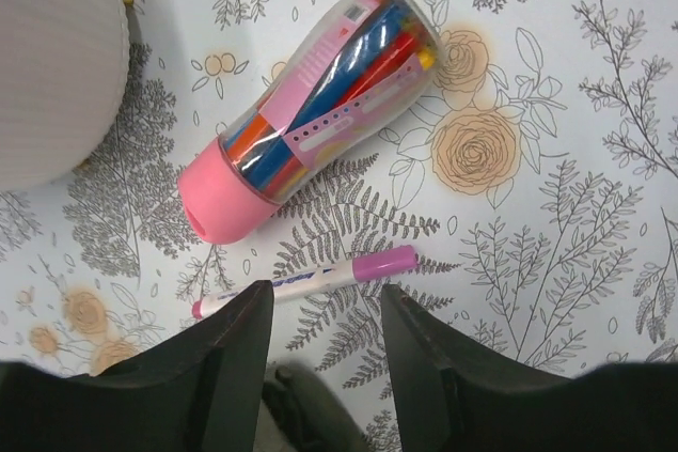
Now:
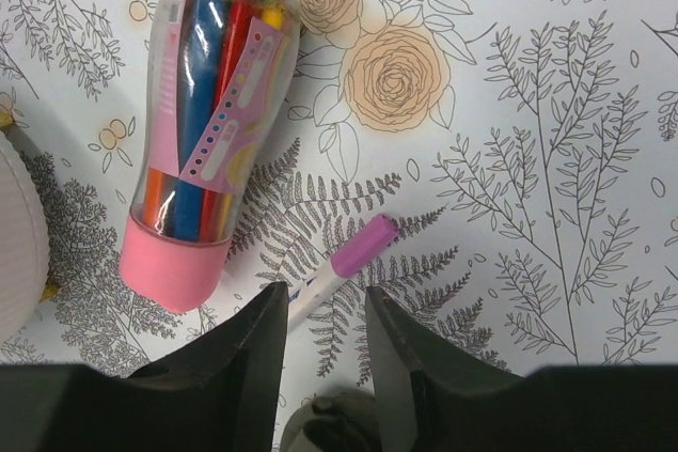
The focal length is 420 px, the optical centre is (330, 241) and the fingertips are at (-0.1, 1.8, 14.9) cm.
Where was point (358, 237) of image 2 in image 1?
[382, 254]
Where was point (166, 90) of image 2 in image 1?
[313, 65]
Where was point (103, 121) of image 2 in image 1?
[217, 48]
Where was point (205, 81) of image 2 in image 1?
[348, 76]
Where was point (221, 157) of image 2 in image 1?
[323, 139]
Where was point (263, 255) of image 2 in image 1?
[295, 230]
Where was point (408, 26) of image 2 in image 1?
[507, 119]
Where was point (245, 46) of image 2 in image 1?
[396, 70]
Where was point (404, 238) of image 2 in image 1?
[416, 273]
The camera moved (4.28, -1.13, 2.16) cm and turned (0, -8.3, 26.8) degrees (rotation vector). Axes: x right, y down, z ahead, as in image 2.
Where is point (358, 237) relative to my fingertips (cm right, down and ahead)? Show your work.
Match in image 1: (382, 254)
Lens distortion: small
Without the rotation = (382, 254) rotated by (0, 8.3, -26.8) degrees = (443, 215)
Disparity in x = 443 - 358 = 85 px
Pixels from centre = 443 - 330 = 113 px
Depth = (focal length * move right - pixels from centre * move ahead) / disparity = (420 * 4.28 - 113 * 2.16) / 85 = (1797.6 - 244.08) / 85 = 1553.52 / 85 = 18.3 cm
Right of the camera = (x - centre x) * depth / focal length = (358 - 330) * 18.3 / 420 = 1.2 cm
Down from the camera = (y - centre y) * depth / focal length = (237 - 241) * 18.3 / 420 = -0.2 cm
Offset = (right, down, depth) - fingertips = (1.2, -0.2, 18.3) - (-0.1, 1.8, 14.9) = (1.3, -2.0, 3.4) cm
Would closing now pinch that exact spot? no
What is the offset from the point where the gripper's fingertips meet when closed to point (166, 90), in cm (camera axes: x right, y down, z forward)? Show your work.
Match in image 1: (313, 65)
Lens distortion: small
Without the rotation = (313, 65) rotated by (0, 8.3, -26.8) degrees = (295, 79)
Disparity in x = 295 - 166 = 129 px
Pixels from centre = 295 - 330 = -35 px
Depth = (focal length * move right - pixels from centre * move ahead) / disparity = (420 * 4.28 - (-35) * 2.16) / 129 = (1797.6 - (-75.6)) / 129 = 1873.2 / 129 = 14.5 cm
Right of the camera = (x - centre x) * depth / focal length = (166 - 330) * 14.5 / 420 = -5.7 cm
Down from the camera = (y - centre y) * depth / focal length = (90 - 241) * 14.5 / 420 = -5.2 cm
Offset = (right, down, depth) - fingertips = (-5.7, -5.2, 14.5) - (-0.1, 1.8, 14.9) = (-5.6, -7.0, -0.4) cm
Would closing now pinch that exact spot? no
